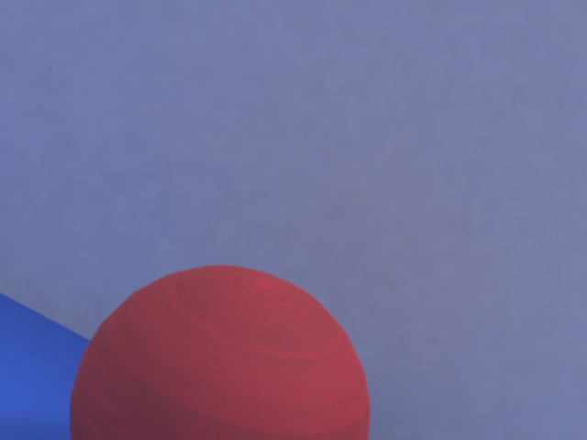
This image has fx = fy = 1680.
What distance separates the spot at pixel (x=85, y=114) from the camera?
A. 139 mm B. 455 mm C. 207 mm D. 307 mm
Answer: B
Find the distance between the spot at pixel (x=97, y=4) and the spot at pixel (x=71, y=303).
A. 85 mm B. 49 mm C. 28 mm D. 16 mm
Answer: A
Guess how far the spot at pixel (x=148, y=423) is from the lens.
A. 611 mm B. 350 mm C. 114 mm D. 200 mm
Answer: B
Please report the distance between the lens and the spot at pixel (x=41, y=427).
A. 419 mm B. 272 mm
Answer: A
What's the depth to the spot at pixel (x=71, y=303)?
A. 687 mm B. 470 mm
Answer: B
